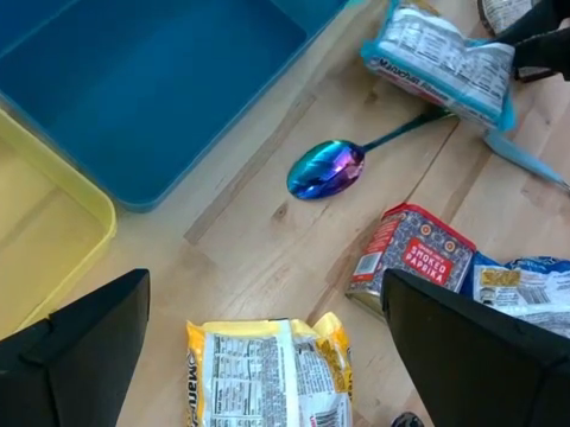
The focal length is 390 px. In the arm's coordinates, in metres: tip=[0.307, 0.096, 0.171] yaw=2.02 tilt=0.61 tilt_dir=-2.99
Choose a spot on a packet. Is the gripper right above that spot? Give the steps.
Packet: pixel (438, 59)
Spot straight below the gripper: (198, 299)
Error right in the image ≈ 0.193 m
Error up in the image ≈ 0.196 m
Image right, in the arm's axes = (cos(yaw), sin(yaw)) = (cos(2.02), sin(2.02)) = (-0.434, 0.901)
Image up, in the arm's axes = (-sin(yaw), cos(yaw)) = (-0.901, -0.434)
Move = error right · image right + error up · image up = 0.193 · (-0.434, 0.901) + 0.196 · (-0.901, -0.434) = (-0.260, 0.089) m
New position = tip + move = (0.307, 0.096) + (-0.260, 0.089) = (0.047, 0.185) m
Length of the move = √((-0.260)² + 0.089²) = 0.275 m
Lined up (within 0.02 m)? 0.275 ≥ 0.02, so no
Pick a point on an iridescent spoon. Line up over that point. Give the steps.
Iridescent spoon: pixel (325, 169)
Spot straight below the gripper: (198, 299)
Error right in the image ≈ 0.100 m
Error up in the image ≈ 0.104 m
Image right, in the arm's axes = (cos(yaw), sin(yaw)) = (cos(2.02), sin(2.02)) = (-0.434, 0.901)
Image up, in the arm's axes = (-sin(yaw), cos(yaw)) = (-0.901, -0.434)
Move = error right · image right + error up · image up = 0.100 · (-0.434, 0.901) + 0.104 · (-0.901, -0.434) = (-0.137, 0.045) m
New position = tip + move = (0.307, 0.096) + (-0.137, 0.045) = (0.170, 0.141) m
Length of the move = √((-0.137)² + 0.045²) = 0.144 m
Lined up before moving (within 0.02 m)? 0.144 ≥ 0.02, so no
